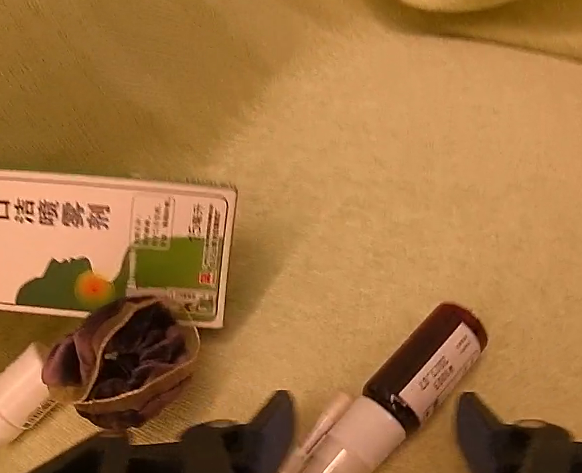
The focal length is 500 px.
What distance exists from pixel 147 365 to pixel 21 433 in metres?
0.089

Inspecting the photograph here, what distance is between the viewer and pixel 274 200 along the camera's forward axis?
0.857ft

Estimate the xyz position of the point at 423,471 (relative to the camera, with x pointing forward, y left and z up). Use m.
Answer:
(0.148, -0.042, -0.078)

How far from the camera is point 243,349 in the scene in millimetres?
200

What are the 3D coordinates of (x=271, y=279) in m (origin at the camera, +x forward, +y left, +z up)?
(0.223, 0.009, -0.019)

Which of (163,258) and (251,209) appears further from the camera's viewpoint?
(251,209)

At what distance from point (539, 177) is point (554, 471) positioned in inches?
7.93

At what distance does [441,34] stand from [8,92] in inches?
13.51

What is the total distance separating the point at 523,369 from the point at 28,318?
20.5 centimetres

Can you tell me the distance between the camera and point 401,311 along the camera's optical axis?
0.197m

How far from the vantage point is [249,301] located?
8.53 inches

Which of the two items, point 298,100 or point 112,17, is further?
point 298,100

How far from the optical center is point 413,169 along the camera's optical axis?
25.9 centimetres

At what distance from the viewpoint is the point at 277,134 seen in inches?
12.07

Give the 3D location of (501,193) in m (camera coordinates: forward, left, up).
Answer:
(0.234, -0.104, 0.023)

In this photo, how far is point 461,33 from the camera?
1.263ft

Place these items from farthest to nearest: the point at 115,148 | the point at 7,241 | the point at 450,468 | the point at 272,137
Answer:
1. the point at 272,137
2. the point at 115,148
3. the point at 7,241
4. the point at 450,468

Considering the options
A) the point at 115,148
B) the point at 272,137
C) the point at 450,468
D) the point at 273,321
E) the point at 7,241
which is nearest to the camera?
the point at 450,468

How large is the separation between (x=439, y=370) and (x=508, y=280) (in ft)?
0.209

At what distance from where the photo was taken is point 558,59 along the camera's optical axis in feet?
1.106

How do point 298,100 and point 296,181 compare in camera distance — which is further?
point 298,100

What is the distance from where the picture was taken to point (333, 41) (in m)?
0.379

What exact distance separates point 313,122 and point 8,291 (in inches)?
8.04
